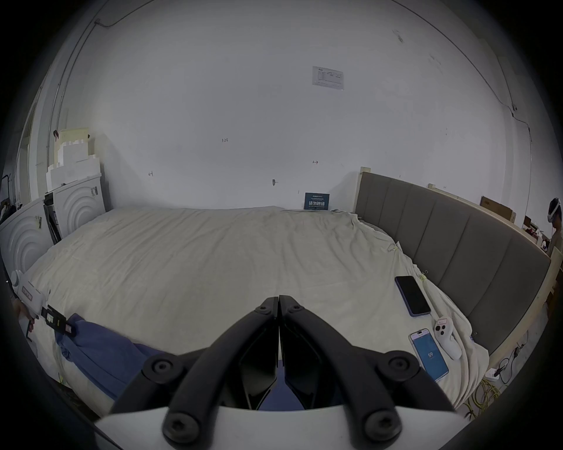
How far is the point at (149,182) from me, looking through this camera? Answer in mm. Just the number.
1025
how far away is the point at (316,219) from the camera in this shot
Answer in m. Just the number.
0.944
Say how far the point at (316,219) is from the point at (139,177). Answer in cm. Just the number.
141.7
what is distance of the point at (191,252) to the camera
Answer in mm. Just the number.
560
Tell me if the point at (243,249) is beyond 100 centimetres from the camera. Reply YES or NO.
NO
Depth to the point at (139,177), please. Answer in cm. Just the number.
100.0
